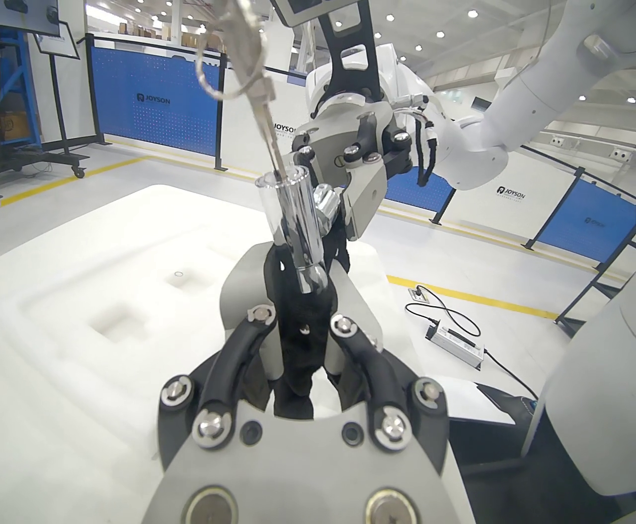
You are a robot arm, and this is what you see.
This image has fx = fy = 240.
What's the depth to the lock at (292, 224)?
0.092 m

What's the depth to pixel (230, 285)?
0.090 m

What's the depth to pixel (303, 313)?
0.104 m

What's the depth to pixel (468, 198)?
3.064 m

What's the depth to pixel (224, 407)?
0.061 m

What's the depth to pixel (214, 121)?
2.750 m

